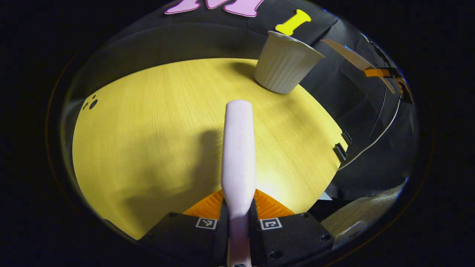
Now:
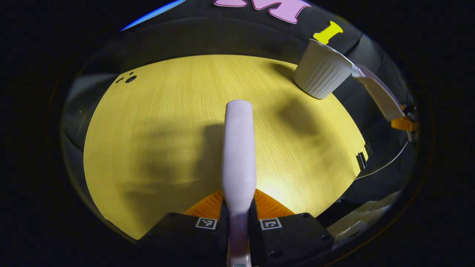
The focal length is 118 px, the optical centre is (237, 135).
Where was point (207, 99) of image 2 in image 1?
[158, 116]
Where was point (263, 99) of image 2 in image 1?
[216, 106]
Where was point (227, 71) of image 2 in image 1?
[180, 79]
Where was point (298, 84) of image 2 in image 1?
[258, 82]
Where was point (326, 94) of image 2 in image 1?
[291, 88]
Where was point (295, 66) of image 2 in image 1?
[256, 62]
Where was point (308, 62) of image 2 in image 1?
[268, 56]
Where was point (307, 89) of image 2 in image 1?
[269, 86]
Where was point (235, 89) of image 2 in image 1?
[186, 100]
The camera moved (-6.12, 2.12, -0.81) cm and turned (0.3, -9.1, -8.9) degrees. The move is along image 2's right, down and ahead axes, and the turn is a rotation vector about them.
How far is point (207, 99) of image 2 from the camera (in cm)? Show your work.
Match in image 1: (158, 116)
Lens distortion: too large to triangulate
Estimated depth ≈ 25.3 cm
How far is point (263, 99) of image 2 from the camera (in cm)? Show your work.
Match in image 1: (216, 106)
Lens distortion: too large to triangulate
Estimated depth ≈ 28.6 cm
